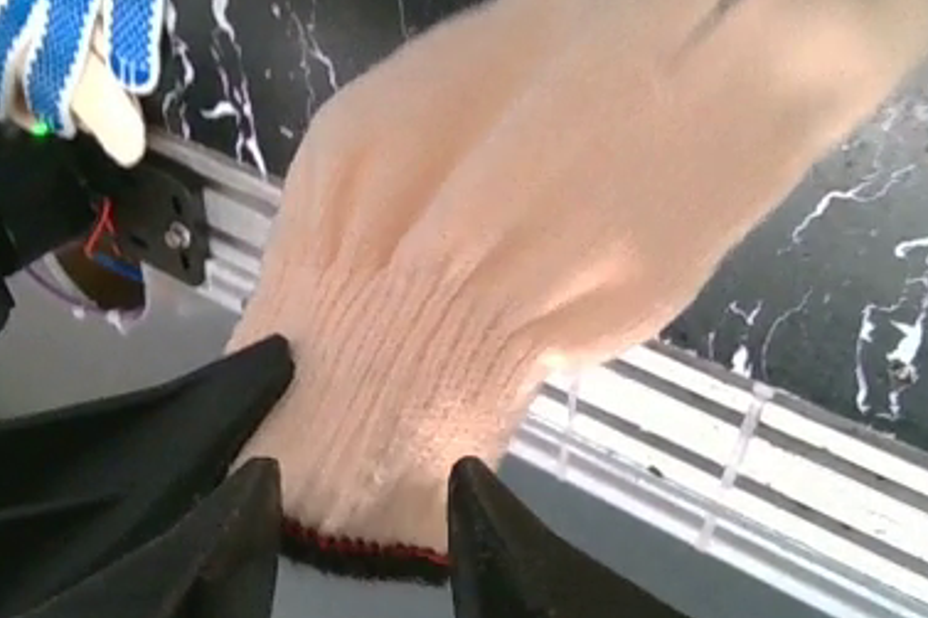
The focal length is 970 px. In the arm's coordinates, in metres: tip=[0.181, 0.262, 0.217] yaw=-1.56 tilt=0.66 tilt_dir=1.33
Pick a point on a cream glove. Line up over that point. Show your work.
Cream glove: pixel (518, 193)
Spot straight below the gripper: (460, 385)
Gap right in the picture ~ -0.008 m, ignoring height (the point only appears right of the landing spot because of the viewpoint)
Gap up in the picture ~ 0.021 m
Picture right, in the arm's axes = (cos(yaw), sin(yaw)) = (cos(-1.56), sin(-1.56)) = (0.011, -1.000)
Picture up, in the arm's axes = (-sin(yaw), cos(yaw)) = (1.000, 0.011)
Move = gap right * picture right + gap up * picture up = -0.008 * (0.011, -1.000) + 0.021 * (1.000, 0.011) = (0.021, 0.008) m
Target = tip + move = (0.181, 0.262) + (0.021, 0.008) = (0.202, 0.270) m
Length of the move = sqrt(0.021**2 + 0.008**2) = 0.022 m
Lined up already (within 0.02 m)? 0.022 >= 0.02, so no
